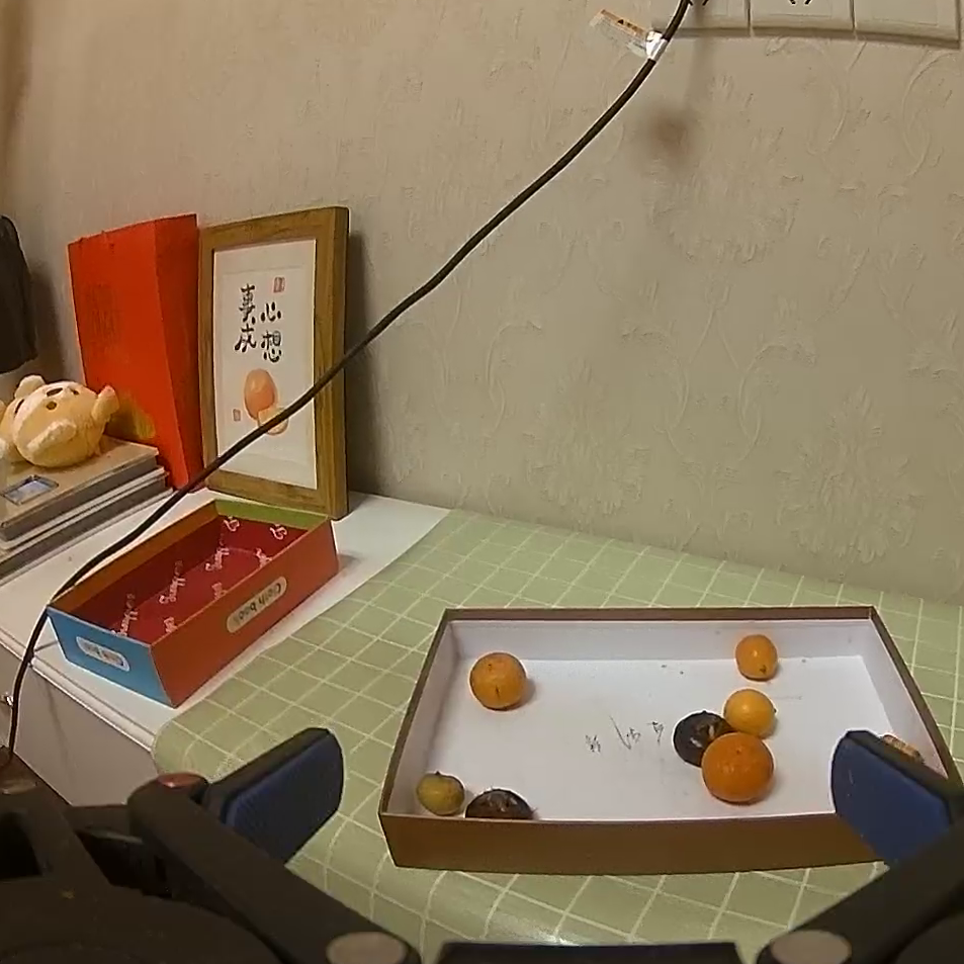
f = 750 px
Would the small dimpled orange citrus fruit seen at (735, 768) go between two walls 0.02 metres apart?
no
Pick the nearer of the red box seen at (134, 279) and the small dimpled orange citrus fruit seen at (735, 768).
small dimpled orange citrus fruit
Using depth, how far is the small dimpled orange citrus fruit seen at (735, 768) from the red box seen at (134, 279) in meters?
0.904
